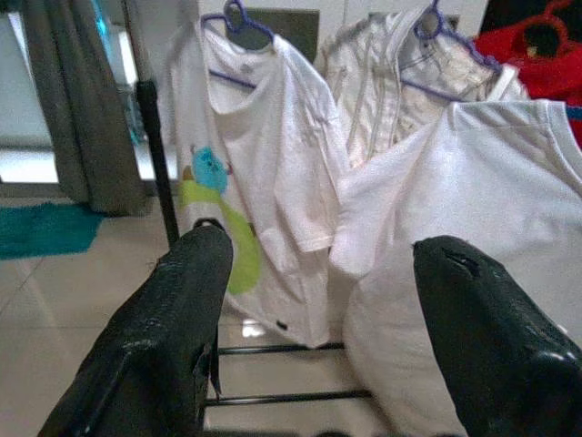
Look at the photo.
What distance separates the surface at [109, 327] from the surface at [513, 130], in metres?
Approximately 0.413 metres.
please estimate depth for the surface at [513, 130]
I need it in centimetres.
37.1 centimetres.
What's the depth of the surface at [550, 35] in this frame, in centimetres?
Maybe 53.8 centimetres.
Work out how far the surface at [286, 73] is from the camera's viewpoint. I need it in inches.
18.8 inches, roughly.
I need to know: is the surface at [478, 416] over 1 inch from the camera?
Yes.
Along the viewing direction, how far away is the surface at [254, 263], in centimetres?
75.0 centimetres from the camera.
